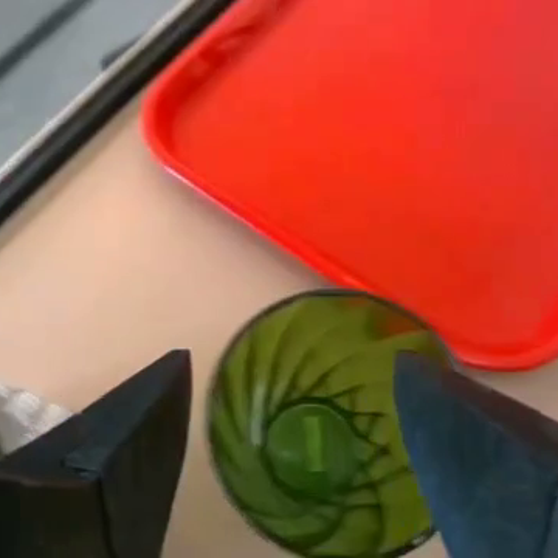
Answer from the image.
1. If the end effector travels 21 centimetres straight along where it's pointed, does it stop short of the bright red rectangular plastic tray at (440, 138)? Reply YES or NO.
YES.
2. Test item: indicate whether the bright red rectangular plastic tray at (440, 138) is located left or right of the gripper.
Right.
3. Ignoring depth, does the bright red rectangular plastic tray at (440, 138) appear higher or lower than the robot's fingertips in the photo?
Higher.
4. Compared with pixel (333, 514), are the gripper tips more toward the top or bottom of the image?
Top.
